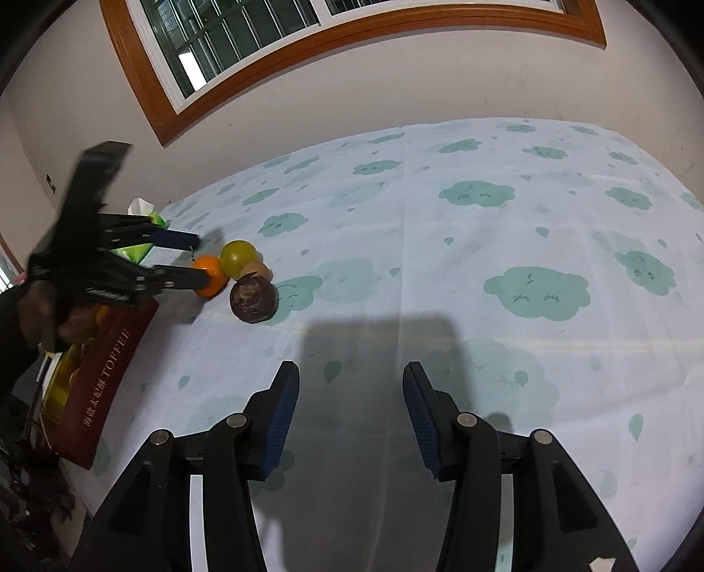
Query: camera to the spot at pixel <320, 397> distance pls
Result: It's roughly 14 cm from the lens.
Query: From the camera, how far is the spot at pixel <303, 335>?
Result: Roughly 17 cm.
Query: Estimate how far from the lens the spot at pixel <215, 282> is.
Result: I'd say 23 cm.
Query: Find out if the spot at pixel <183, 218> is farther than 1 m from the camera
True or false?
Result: false
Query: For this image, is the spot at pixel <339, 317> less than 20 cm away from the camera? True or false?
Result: true
